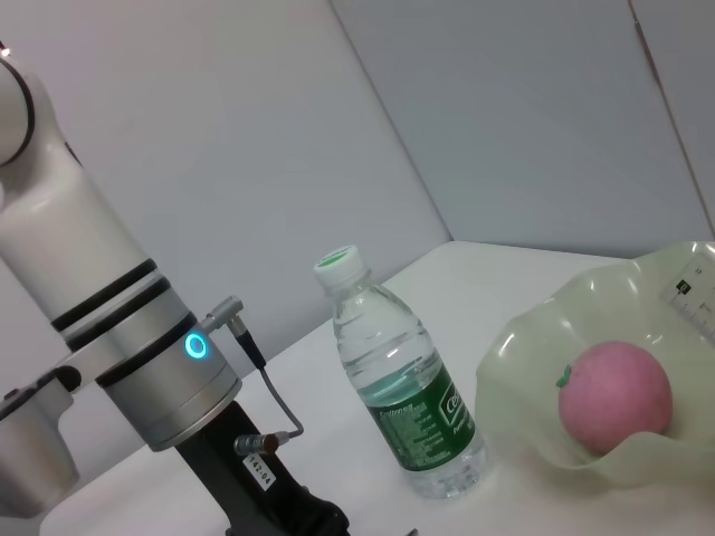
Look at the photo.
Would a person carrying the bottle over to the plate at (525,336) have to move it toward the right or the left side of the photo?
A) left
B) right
B
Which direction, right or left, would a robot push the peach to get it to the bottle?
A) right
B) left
B
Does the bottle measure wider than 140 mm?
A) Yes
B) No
B
